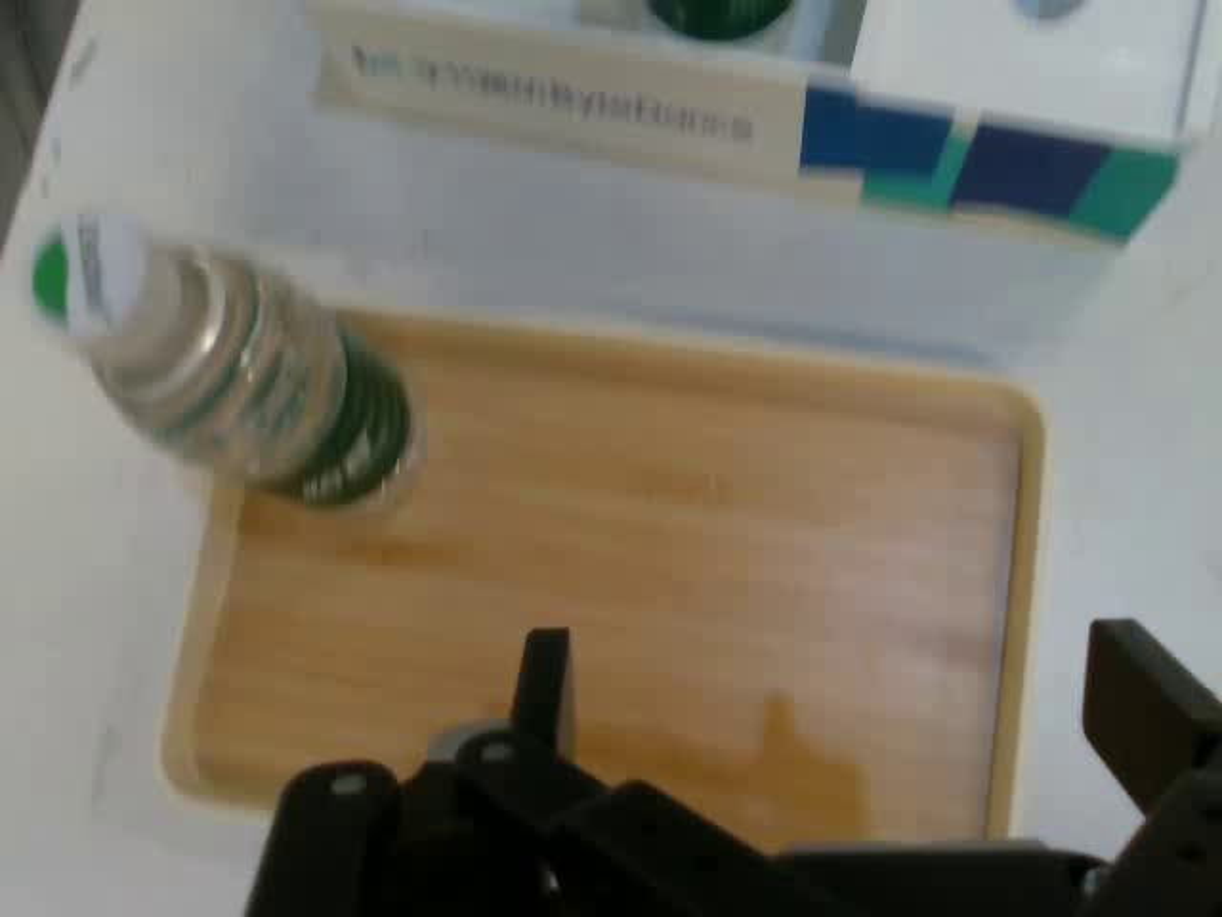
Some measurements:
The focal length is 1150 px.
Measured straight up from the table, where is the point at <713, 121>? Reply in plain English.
Its height is 4.4 cm.
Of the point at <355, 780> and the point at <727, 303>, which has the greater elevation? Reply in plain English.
It's the point at <355, 780>.
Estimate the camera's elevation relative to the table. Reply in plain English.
It's 42.5 cm up.
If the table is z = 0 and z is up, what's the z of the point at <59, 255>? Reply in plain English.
Its height is 19.1 cm.
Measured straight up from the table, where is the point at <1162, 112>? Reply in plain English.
Its height is 7.8 cm.
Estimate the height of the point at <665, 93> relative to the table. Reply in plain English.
It's 5.8 cm up.
